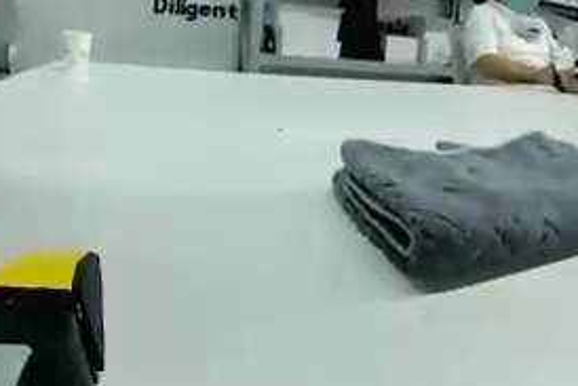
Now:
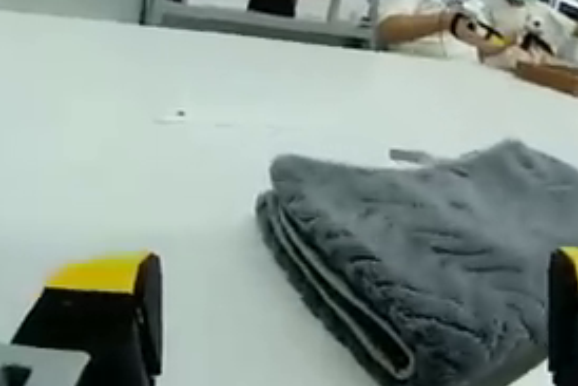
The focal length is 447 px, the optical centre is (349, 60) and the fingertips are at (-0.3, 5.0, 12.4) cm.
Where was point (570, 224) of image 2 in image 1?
[565, 183]
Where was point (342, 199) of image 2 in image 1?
[389, 164]
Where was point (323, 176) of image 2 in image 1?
[377, 151]
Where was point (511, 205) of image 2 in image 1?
[519, 171]
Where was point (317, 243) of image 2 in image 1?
[366, 186]
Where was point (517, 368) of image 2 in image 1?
[498, 266]
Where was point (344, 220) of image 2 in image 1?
[387, 172]
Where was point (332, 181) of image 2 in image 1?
[383, 154]
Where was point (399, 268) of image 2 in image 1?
[420, 199]
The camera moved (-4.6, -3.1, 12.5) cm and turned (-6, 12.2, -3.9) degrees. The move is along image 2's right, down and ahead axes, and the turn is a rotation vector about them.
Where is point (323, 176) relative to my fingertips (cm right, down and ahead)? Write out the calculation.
Same point in image 1: (377, 151)
Lens distortion: small
Without the rotation = (377, 151) rotated by (6, -12.2, 3.9) degrees = (277, 102)
Shift in y = 102 - 176 = -74 px
Pixels from centre = 102 - 60 = 42 px
Depth = (focal length · move down - pixels from centre · move ahead) / shift = (447 · (-3.1) - 42 · 12.5) / (-74) = (-1385.7 - 525) / (-74) = -1910.7 / (-74) = 25.8 cm
Right of the camera ≈ -1.5 cm
Down from the camera ≈ 6.9 cm
From the fingertips = (right, down, depth) - fingertips = (-1.5, 6.9, 25.8) - (-0.3, 5.0, 12.4) = (-1.2, 1.9, 13.4) cm
Is that point where the fingertips would close? no
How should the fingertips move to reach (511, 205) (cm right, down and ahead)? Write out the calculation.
Same point in image 1: (519, 171)
Lens distortion: large, but it mostly cancels out here
Without the rotation = (519, 171) rotated by (6, -12.2, 3.9) degrees = (409, 125)
Shift in x = 409 - 511 = -102 px
Pixels from centre = 409 - 349 = 60 px
Depth = (focal length · move right - pixels from centre · move ahead) / shift = (447 · (-4.6) - 60 · 12.5) / (-102) = (-2056.2 - 750) / (-102) = -2806.2 / (-102) = 27.5 cm
Right of the camera ≈ 10.9 cm
Down from the camera ≈ 9.8 cm
From the fingertips = (right, down, depth) - fingertips = (10.9, 9.8, 27.5) - (-0.3, 5.0, 12.4) = (11.2, 4.8, 15.1) cm
Is that point where the fingertips would close? no
